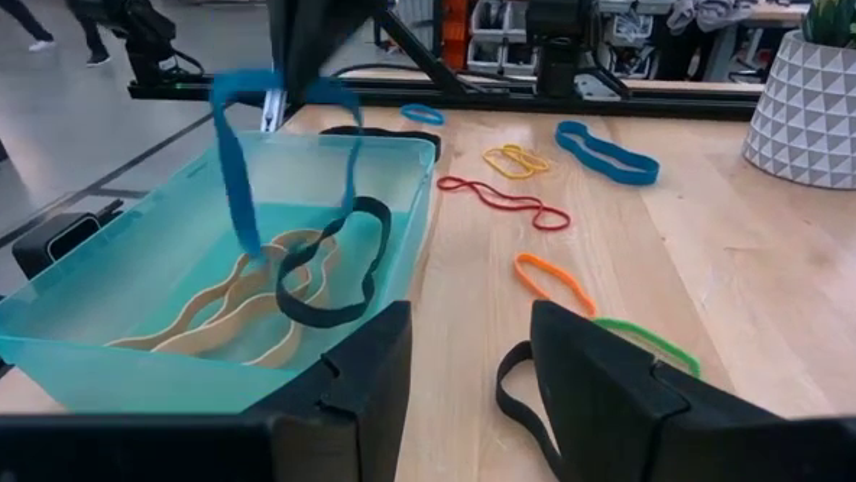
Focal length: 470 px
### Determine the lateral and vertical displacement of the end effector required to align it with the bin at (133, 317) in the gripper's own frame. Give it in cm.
20.1 to the left; 9.9 down

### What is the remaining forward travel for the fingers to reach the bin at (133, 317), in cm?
17.0

